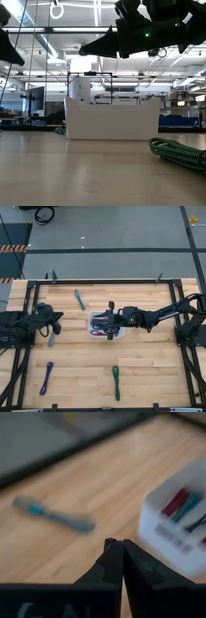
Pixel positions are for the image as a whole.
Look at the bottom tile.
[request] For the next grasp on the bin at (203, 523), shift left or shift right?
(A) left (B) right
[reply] B
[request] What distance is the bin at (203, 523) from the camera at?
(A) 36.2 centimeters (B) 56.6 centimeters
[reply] A
